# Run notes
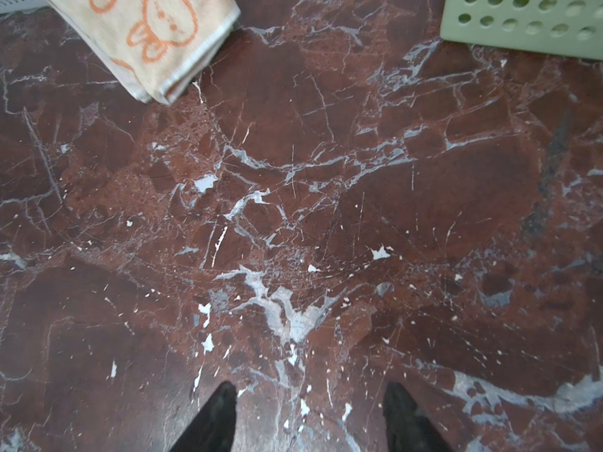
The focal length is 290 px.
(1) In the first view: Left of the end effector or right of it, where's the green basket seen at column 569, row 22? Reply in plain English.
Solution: I'm going with right.
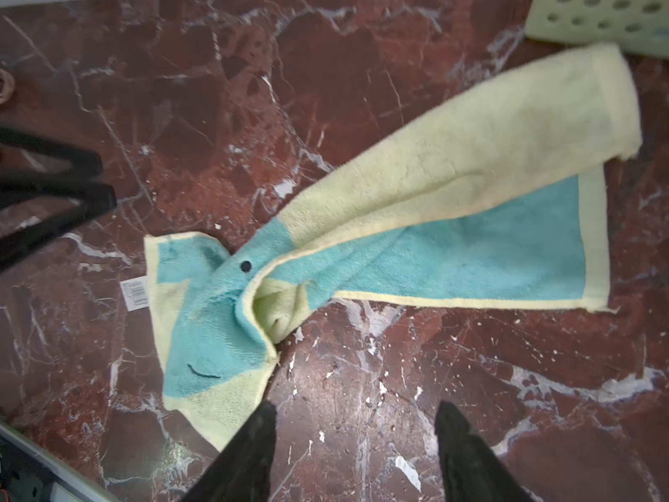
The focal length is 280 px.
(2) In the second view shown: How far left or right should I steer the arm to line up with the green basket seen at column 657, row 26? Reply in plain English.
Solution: It's 18.7 cm right.
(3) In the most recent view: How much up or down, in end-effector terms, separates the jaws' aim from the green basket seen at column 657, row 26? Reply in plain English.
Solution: Shift 12.5 cm up to line up.
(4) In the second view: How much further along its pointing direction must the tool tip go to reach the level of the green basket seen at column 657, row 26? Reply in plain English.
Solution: Approximately 14.7 cm.
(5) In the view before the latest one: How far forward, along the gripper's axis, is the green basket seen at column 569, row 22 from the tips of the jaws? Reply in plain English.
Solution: Roughly 15.2 cm.
